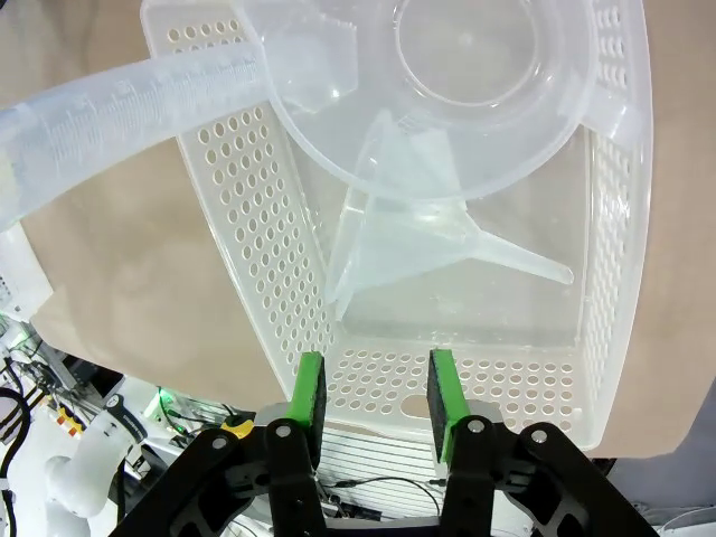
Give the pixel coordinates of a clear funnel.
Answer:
(435, 229)

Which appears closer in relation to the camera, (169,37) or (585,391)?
(169,37)

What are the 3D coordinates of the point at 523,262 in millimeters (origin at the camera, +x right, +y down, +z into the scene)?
(103, -8, 242)

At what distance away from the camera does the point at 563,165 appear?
0.200 meters

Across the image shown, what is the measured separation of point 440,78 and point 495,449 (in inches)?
7.35

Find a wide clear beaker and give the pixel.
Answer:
(481, 77)

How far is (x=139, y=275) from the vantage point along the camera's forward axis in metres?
0.412

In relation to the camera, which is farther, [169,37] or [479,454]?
[169,37]

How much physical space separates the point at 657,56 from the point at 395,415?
0.272 meters

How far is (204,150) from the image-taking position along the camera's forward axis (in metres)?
0.198

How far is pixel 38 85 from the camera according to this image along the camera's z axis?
1.035 feet

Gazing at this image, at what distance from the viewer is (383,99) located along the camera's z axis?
0.721 feet

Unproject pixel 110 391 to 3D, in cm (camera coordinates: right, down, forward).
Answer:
(-157.6, 73.7, 214.8)

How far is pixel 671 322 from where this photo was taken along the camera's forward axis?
8.52 inches

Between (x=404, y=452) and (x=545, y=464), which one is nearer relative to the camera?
(x=545, y=464)

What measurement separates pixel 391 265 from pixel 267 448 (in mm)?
199

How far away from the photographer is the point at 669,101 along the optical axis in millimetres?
155

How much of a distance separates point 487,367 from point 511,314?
0.044m

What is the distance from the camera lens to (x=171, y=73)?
11.9 cm
